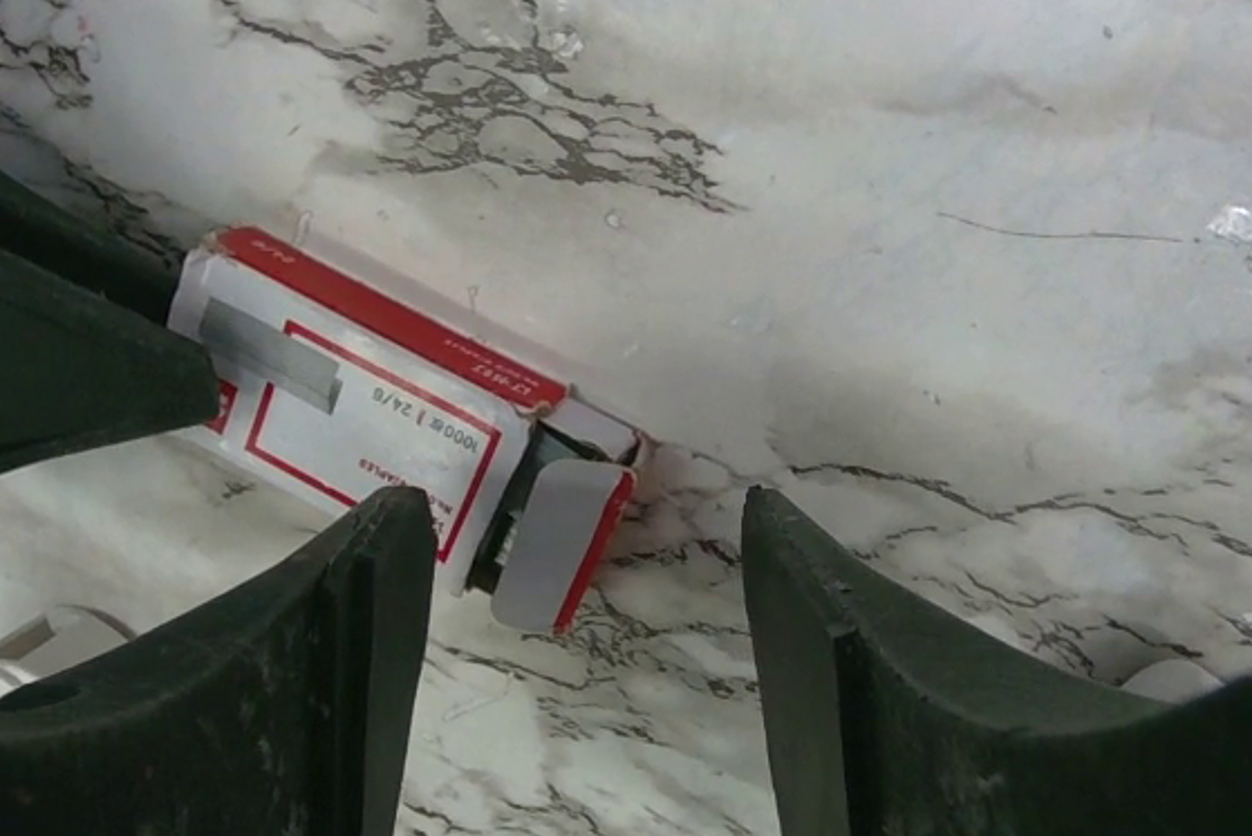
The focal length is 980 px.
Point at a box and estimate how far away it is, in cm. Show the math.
Position in the image: (384, 395)
Edges: (179, 286), (607, 539)
Span in the image = sqrt((607 - 179)^2 + (539 - 286)^2) = 497 px
Real span: about 8.7 cm
Depth = focal length * real span / span in the image = 980 * 8.7 / 497 = 17.2 cm
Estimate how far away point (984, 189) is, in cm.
15.0
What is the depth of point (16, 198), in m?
0.159
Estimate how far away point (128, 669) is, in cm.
7.9
